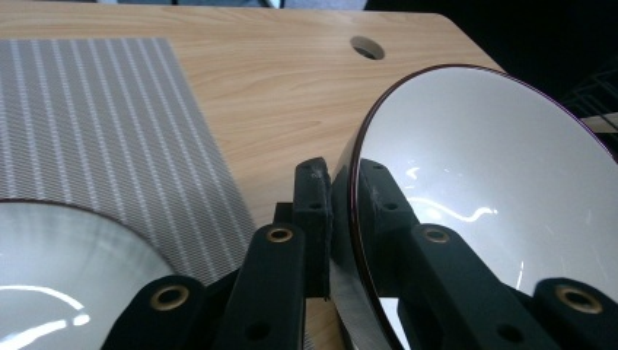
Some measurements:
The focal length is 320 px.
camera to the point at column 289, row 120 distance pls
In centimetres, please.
29.4
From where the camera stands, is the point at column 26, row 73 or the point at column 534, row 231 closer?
point at column 534, row 231
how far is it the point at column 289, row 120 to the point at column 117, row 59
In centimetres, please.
15.7
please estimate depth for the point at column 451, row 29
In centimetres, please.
53.8
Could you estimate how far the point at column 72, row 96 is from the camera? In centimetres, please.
23.5
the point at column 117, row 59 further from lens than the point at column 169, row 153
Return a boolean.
true
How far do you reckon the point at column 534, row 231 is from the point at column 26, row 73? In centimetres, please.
35.7
